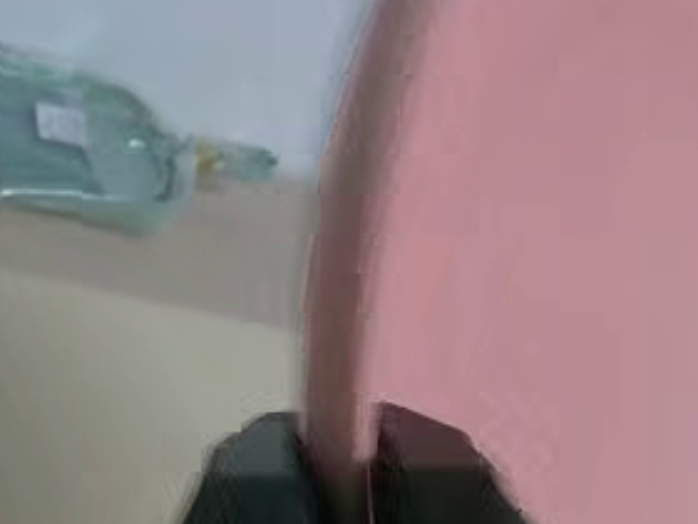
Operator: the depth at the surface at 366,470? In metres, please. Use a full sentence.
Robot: Seen from the camera, the surface at 366,470 lies at a depth of 0.083 m.
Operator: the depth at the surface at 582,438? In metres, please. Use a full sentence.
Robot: Seen from the camera, the surface at 582,438 lies at a depth of 0.155 m.
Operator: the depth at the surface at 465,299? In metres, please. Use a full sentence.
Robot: Seen from the camera, the surface at 465,299 lies at a depth of 0.134 m.
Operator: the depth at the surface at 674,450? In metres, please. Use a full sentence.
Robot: Seen from the camera, the surface at 674,450 lies at a depth of 0.182 m.
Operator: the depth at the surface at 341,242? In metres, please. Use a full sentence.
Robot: Seen from the camera, the surface at 341,242 lies at a depth of 0.088 m.
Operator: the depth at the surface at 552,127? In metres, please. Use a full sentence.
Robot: Seen from the camera, the surface at 552,127 lies at a depth of 0.150 m.
